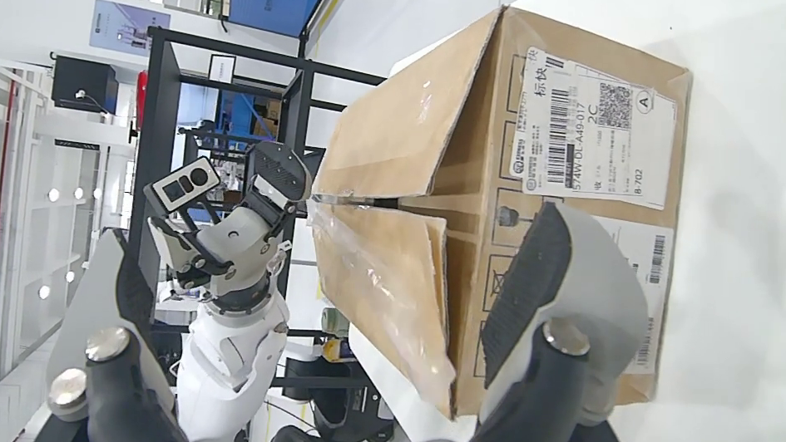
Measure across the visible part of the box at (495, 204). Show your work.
Physical span: about 23.2 cm
Endpoints: (469, 413), (520, 11)
Span in pixels = sqrt((520 - 469)^2 + (413 - 11)^2) = 405 px
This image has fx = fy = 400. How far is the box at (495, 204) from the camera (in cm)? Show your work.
Distance from the camera = focal length * physical span / span in pixels = 400 * 23.2 / 405 = 22.9 cm
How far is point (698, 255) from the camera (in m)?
0.249
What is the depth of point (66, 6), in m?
3.621
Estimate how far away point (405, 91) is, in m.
0.323
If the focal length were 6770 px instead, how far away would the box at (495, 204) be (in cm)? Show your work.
Distance from the camera = focal length * physical span / span in pixels = 6770 * 23.2 / 405 = 387.8 cm
